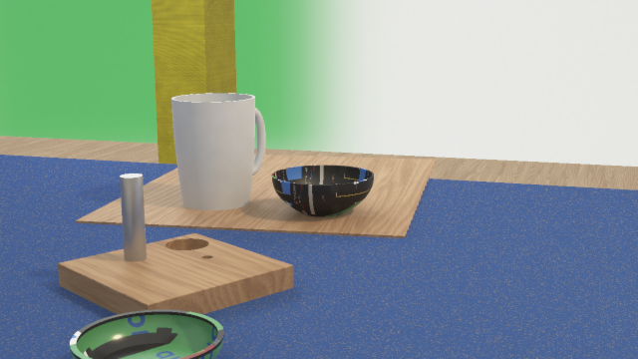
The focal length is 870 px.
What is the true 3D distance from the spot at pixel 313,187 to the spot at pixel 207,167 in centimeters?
Approx. 12.8cm.

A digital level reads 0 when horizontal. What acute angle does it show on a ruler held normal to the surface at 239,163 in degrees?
Approx. 5 degrees.

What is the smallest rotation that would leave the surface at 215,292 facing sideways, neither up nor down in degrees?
Approx. 1 degree.

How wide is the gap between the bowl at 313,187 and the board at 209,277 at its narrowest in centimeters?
Approx. 13.1cm.

